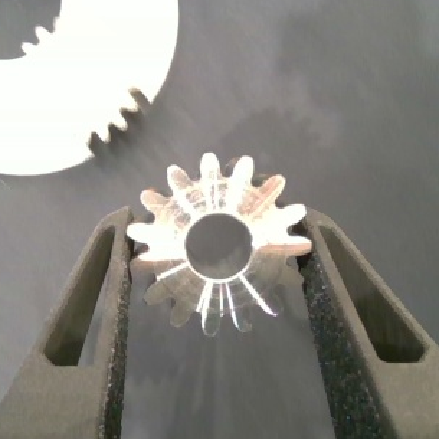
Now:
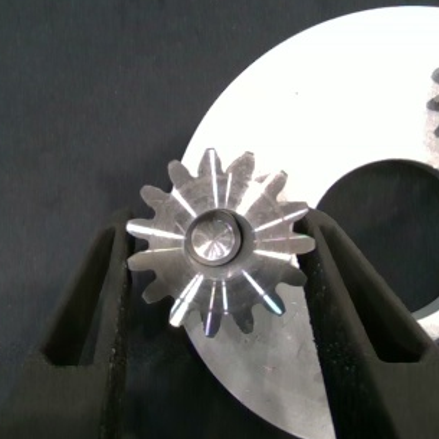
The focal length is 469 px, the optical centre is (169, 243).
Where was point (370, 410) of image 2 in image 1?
on the gripper
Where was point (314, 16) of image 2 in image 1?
out of view
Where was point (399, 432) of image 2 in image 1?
on the gripper
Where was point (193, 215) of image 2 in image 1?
moved
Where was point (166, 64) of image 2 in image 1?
out of view
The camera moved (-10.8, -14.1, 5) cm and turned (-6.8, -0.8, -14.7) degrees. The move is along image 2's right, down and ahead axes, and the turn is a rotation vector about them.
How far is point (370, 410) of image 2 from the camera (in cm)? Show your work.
In image 1: it moves with the camera, so can't triangulate
Depth ≈ 7.3 cm
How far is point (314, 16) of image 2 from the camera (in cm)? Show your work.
In image 1: out of view, so can't triangulate
Depth ≈ 14.1 cm
